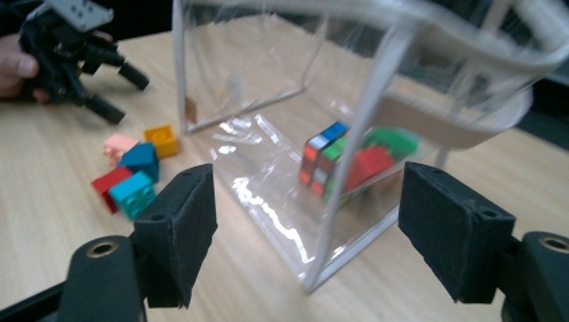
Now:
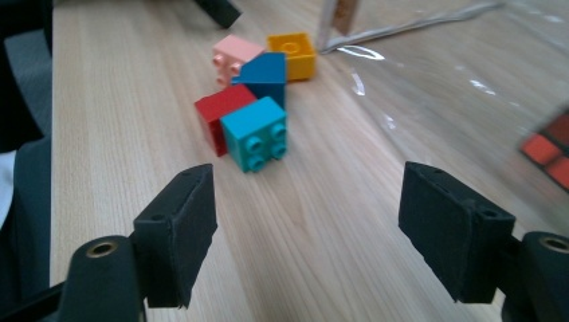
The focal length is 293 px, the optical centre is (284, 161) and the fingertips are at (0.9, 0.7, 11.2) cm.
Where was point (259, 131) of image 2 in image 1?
[135, 193]
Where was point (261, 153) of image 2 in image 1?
[138, 207]
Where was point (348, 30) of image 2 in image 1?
[196, 120]
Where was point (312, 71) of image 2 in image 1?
[178, 148]
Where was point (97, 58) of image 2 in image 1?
[8, 158]
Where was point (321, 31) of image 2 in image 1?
[181, 121]
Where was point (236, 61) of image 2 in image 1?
[120, 151]
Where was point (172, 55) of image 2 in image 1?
[73, 149]
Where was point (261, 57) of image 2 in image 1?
[136, 147]
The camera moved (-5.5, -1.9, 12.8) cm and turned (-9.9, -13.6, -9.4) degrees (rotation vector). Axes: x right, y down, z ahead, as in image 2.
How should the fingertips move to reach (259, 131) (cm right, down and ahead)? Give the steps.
In image 1: (135, 193)
Lens distortion: small
With the camera's turn undone = (135, 193) rotated by (9.9, 13.6, 9.4) degrees = (215, 124)
Disparity in x = 215 - 259 = -44 px
Pixels from centre = 215 - 284 = -69 px
Depth = (focal length * move right - pixels from centre * move ahead) / disparity = (293 * (-5.5) - (-69) * 12.8) / (-44) = (-1611.5 - (-883.2)) / (-44) = -728.3 / (-44) = 16.6 cm
Right of the camera = (x - centre x) * depth / focal length = (259 - 284) * 16.6 / 293 = -1.4 cm
Down from the camera = (y - centre y) * depth / focal length = (131 - 161) * 16.6 / 293 = -1.7 cm
From the fingertips = (right, down, depth) - fingertips = (-1.4, -1.7, 16.6) - (0.9, 0.7, 11.2) = (-2.3, -2.4, 5.4) cm
Is that point where the fingertips would close? no
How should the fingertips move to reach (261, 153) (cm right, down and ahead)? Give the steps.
In image 1: (138, 207)
Lens distortion: small
With the camera's turn undone = (138, 207) rotated by (9.9, 13.6, 9.4) degrees = (216, 137)
Disparity in x = 216 - 261 = -45 px
Pixels from centre = 216 - 284 = -68 px
Depth = (focal length * move right - pixels from centre * move ahead) / disparity = (293 * (-5.5) - (-68) * 12.8) / (-45) = (-1611.5 - (-870.4)) / (-45) = -741.1 / (-45) = 16.5 cm
Right of the camera = (x - centre x) * depth / focal length = (261 - 284) * 16.5 / 293 = -1.3 cm
Down from the camera = (y - centre y) * depth / focal length = (153 - 161) * 16.5 / 293 = -0.5 cm
From the fingertips = (right, down, depth) - fingertips = (-1.3, -0.5, 16.5) - (0.9, 0.7, 11.2) = (-2.2, -1.2, 5.3) cm
Is that point where the fingertips would close? no
